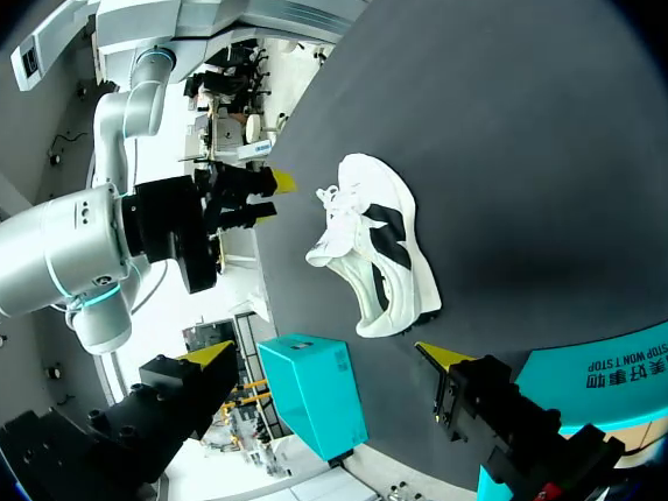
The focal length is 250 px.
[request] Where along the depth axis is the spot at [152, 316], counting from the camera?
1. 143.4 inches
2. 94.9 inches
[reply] 2. 94.9 inches
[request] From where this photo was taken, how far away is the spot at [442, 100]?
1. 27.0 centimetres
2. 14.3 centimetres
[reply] 1. 27.0 centimetres
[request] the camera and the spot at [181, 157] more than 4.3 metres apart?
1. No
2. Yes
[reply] 1. No
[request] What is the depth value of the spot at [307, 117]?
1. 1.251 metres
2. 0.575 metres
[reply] 2. 0.575 metres
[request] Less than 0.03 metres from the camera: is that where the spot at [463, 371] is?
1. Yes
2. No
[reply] 2. No
